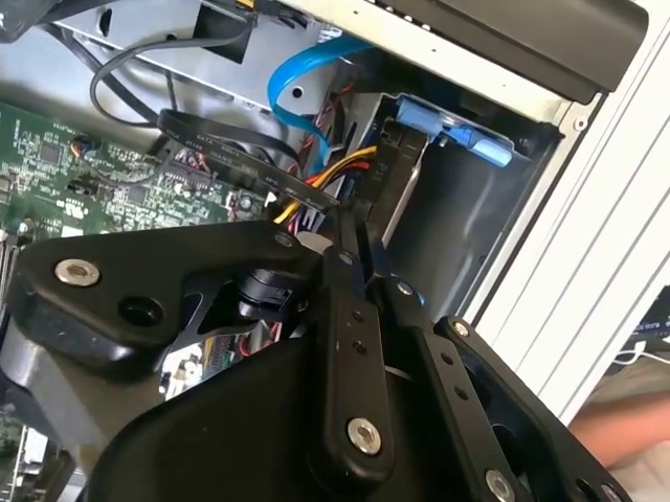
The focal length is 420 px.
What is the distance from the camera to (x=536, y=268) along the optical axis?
1.222 ft

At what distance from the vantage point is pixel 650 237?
0.374m

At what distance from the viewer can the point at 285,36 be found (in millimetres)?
192

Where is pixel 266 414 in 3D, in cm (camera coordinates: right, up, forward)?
(-1.1, -2.7, 6.8)

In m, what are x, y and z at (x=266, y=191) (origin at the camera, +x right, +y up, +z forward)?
(-0.049, 0.042, 0.298)

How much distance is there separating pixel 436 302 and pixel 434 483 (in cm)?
14.4

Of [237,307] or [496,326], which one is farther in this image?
[496,326]

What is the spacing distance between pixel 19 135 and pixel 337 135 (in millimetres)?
220

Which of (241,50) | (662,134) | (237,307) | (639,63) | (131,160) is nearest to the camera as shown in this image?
(237,307)

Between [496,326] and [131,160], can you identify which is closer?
[131,160]

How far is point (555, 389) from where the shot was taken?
427 mm

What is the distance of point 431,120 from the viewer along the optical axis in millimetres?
153

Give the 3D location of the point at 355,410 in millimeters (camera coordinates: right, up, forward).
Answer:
(3, -26, 67)

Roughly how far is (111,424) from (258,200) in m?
0.247

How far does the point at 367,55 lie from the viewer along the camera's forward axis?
0.155 m

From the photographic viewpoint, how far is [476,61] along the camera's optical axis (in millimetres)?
139

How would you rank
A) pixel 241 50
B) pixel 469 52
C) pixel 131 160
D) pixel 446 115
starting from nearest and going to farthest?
pixel 469 52, pixel 446 115, pixel 241 50, pixel 131 160

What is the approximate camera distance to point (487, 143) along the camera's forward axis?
0.157 metres

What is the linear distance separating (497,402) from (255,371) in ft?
0.190

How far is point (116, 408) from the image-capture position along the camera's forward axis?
0.063m

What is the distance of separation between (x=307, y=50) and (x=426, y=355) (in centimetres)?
11.2

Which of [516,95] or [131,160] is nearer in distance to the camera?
[516,95]
